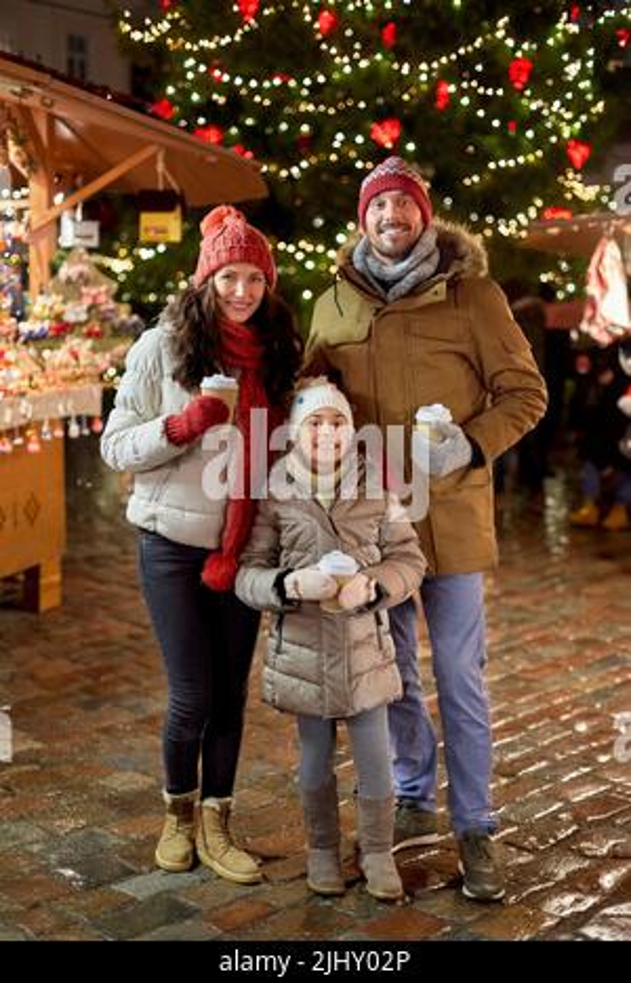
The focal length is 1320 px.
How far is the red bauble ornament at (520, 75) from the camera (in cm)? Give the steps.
Edge pixels: (520, 56), (520, 90)
Real size ≈ 27.0 cm
Apparent size = 90 - 56 = 34 px
Depth = focal length × real size / apparent size = 1320 × 27.0 / 34 = 1048.2 cm
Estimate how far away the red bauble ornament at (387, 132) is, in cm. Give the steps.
Edge pixels: (388, 118), (388, 150)
Real size ≈ 25.4 cm
Apparent size = 150 - 118 = 32 px
Depth = focal length × real size / apparent size = 1320 × 25.4 / 32 = 1047.8 cm
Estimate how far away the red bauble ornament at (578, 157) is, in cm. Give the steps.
Edge pixels: (578, 139), (578, 171)
Real size ≈ 26.8 cm
Apparent size = 171 - 139 = 32 px
Depth = focal length × real size / apparent size = 1320 × 26.8 / 32 = 1105.5 cm
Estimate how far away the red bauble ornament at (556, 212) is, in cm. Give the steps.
Edge pixels: (542, 214), (571, 212)
Real size ≈ 25.3 cm
Apparent size = √((571 - 542)² + (214 - 212)²) = 29 px
Depth = focal length × real size / apparent size = 1320 × 25.3 / 29 = 1151.6 cm
